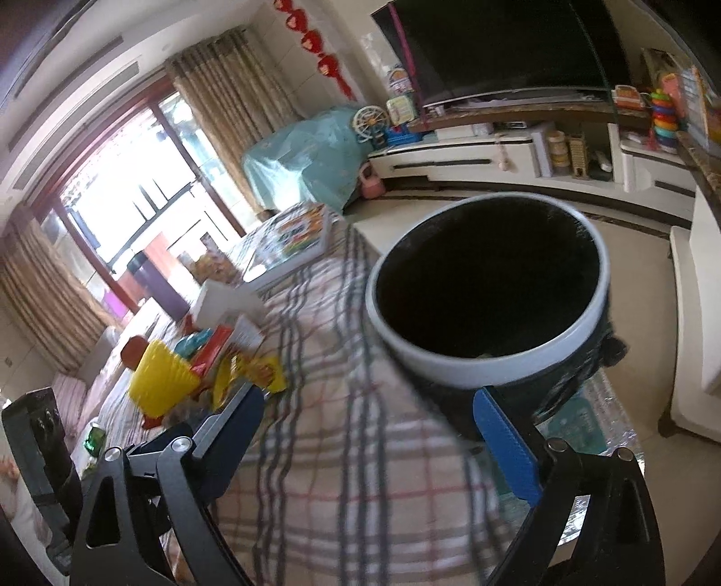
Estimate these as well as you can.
Which is nearer to us in this shot, the surface at (137, 400) or the white-rimmed bin near (487, 288)?

the surface at (137, 400)

Which is nearer to us in this shot, the surface at (401, 317) or the surface at (344, 500)?

the surface at (344, 500)

Which is nearer to us in this shot, the surface at (435, 179) or the surface at (257, 134)?

the surface at (435, 179)

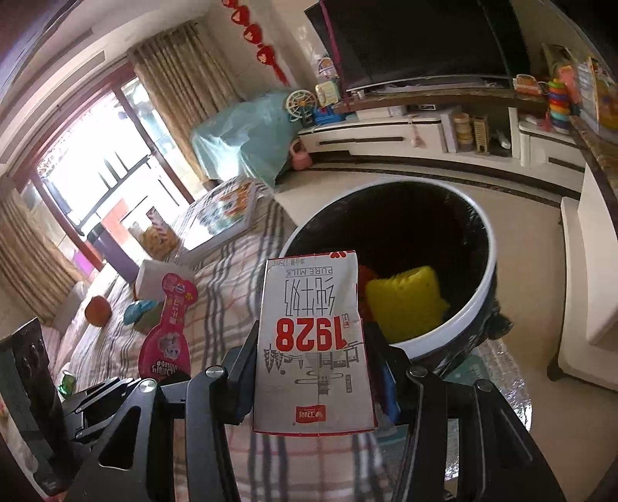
Which is nearer to us in this shot, the surface at (353, 222) or the surface at (218, 145)?

the surface at (353, 222)

Which is nearer to us in this shot, the white-and-red rectangular milk carton near (315, 344) or the surface at (337, 70)?

the white-and-red rectangular milk carton near (315, 344)

Which is nearer to us in this shot, the surface at (137, 326) or the surface at (282, 336)?

the surface at (282, 336)

